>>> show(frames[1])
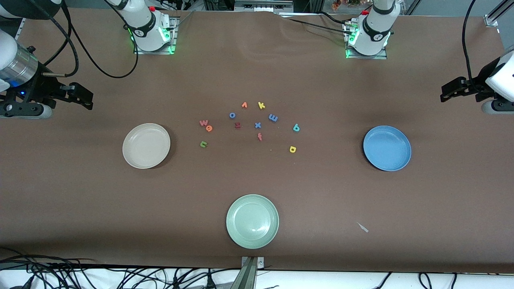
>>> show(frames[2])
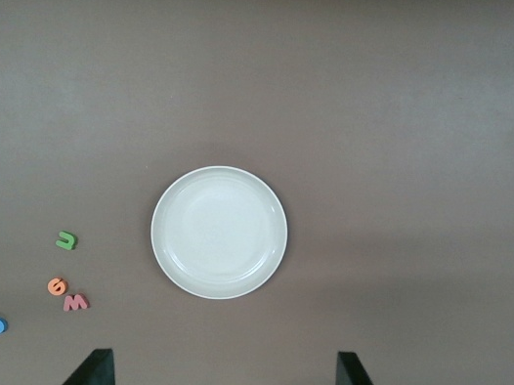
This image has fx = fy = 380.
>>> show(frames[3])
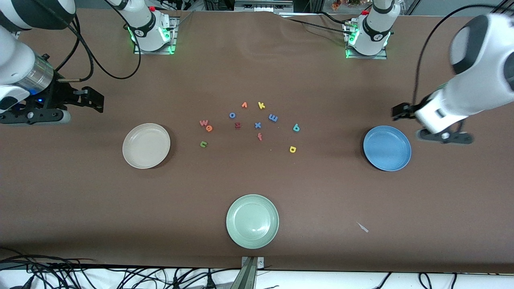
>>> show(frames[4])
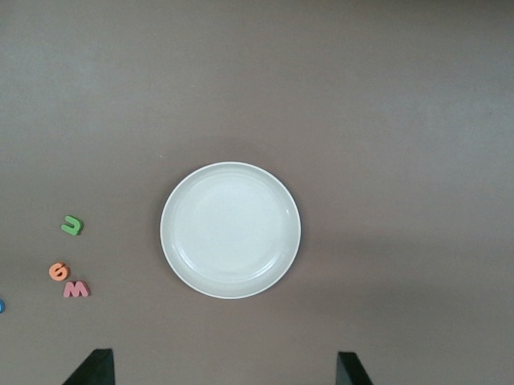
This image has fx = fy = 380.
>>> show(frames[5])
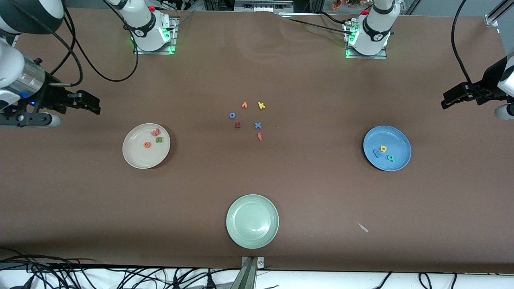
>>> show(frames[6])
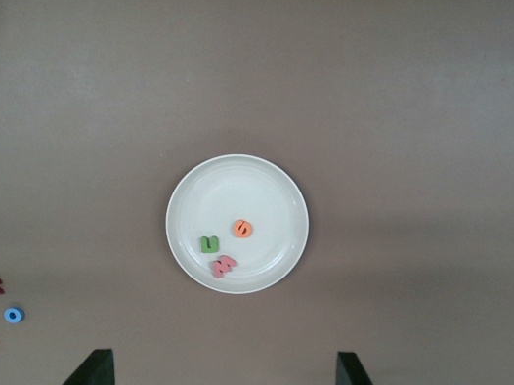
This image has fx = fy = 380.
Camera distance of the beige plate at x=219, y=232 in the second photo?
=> 22.5 in
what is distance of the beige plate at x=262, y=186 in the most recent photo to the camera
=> 20.9 in
